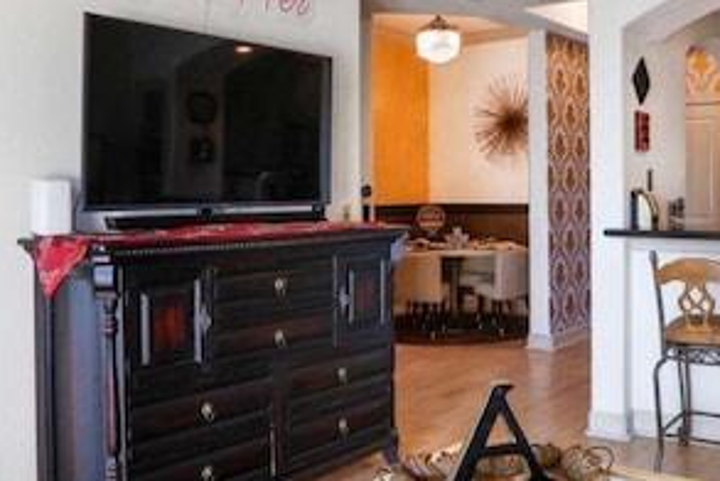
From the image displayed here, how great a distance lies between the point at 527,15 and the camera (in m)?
5.83

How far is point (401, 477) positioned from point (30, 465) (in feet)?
5.84

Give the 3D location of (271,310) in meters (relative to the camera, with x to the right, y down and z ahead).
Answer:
(-0.33, 0.27, 3.39)

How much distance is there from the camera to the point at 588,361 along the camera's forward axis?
19.8 ft

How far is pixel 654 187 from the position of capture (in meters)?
4.87

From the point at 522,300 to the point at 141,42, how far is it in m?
5.19

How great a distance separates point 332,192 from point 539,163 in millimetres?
2778

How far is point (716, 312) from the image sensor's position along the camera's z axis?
12.9 feet

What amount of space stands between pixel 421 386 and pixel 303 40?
2.40 m

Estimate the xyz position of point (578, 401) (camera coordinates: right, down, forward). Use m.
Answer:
(1.34, 0.98, 4.89)

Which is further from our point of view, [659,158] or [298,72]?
[659,158]

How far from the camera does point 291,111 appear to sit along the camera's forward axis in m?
3.93

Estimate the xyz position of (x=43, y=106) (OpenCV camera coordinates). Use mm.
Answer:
(-1177, -522, 3307)

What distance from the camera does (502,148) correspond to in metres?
8.06

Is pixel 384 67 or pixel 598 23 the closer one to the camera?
pixel 598 23

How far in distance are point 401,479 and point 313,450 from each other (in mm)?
1442

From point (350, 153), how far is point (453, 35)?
1982mm

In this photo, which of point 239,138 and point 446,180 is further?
point 446,180

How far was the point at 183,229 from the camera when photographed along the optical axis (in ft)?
11.2

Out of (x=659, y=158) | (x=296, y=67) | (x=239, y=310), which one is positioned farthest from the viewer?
(x=659, y=158)

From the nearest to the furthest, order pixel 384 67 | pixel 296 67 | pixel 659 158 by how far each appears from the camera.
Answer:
1. pixel 296 67
2. pixel 659 158
3. pixel 384 67

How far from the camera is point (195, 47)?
11.5ft

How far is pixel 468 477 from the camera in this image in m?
2.10
